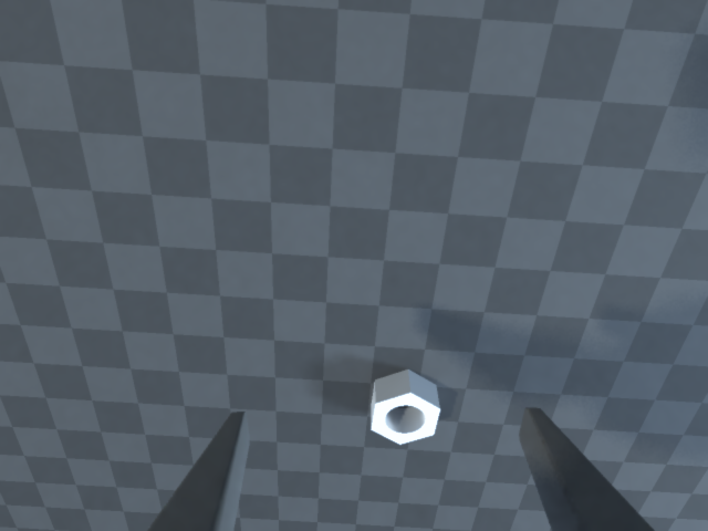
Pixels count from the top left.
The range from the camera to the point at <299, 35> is 15 centimeters.
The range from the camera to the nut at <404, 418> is 22 centimeters.
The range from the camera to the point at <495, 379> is 22 centimeters.
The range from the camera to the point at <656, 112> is 16 centimeters.
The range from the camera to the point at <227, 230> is 18 centimeters.
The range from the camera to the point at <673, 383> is 21 centimeters.
